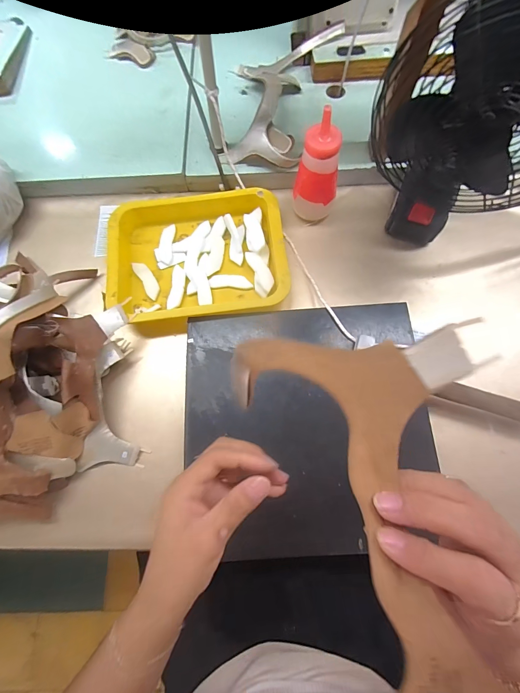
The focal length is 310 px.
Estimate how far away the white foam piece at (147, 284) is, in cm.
47.2
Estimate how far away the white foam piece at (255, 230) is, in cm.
47.0
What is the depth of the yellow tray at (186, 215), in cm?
46.6
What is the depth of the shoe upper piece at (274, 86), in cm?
51.4
